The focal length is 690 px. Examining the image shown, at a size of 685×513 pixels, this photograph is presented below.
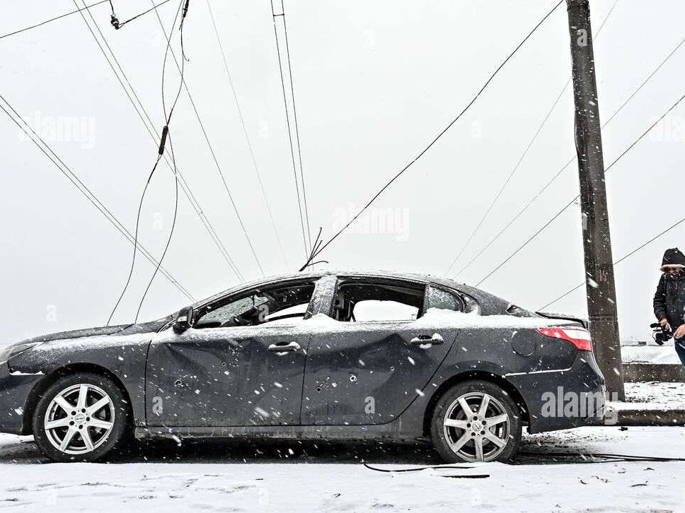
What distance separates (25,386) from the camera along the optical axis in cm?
509

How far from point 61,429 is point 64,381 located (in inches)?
13.8

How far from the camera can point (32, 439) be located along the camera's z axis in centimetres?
639

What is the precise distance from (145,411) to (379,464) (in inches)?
68.3

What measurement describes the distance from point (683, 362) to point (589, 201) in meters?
2.33

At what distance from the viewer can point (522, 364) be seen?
16.0 feet

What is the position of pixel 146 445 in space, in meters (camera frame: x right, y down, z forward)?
(-1.66, 1.60, 5.88)

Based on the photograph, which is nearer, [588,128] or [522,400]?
[522,400]

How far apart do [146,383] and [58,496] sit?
128 centimetres

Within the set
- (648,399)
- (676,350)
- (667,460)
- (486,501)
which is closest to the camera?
(486,501)

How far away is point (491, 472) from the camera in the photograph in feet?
14.5

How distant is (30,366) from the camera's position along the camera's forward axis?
5.12 meters

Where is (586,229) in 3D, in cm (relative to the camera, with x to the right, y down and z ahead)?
(293, -33, 812)

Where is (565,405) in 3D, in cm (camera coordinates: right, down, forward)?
(159, 107, 485)

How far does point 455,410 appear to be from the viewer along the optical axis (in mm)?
4898

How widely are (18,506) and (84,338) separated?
1772mm

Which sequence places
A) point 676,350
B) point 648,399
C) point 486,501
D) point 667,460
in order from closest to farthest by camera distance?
point 486,501
point 667,460
point 676,350
point 648,399

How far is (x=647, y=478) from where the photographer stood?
4.26 meters

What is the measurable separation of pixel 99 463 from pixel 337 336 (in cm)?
188

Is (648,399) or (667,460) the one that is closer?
(667,460)

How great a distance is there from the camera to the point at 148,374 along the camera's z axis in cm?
506

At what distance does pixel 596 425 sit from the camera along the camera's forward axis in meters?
6.68

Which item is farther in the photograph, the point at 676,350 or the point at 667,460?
the point at 676,350
